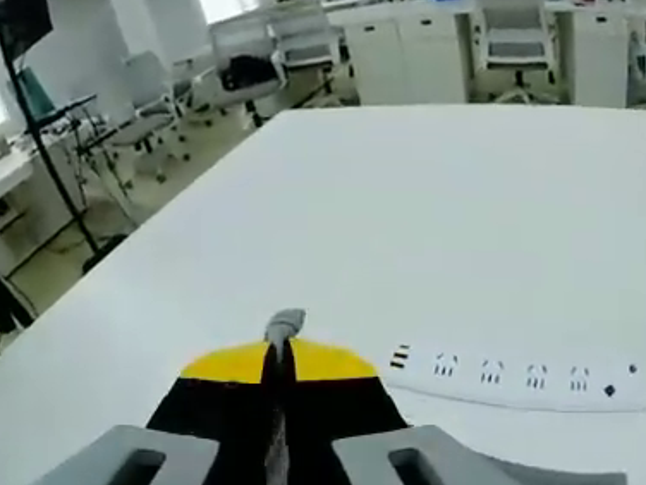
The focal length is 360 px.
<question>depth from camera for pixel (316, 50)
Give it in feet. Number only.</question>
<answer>7.7</answer>
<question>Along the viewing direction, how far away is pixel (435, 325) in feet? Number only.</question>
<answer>1.1</answer>
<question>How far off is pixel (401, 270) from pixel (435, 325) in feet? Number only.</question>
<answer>0.3</answer>
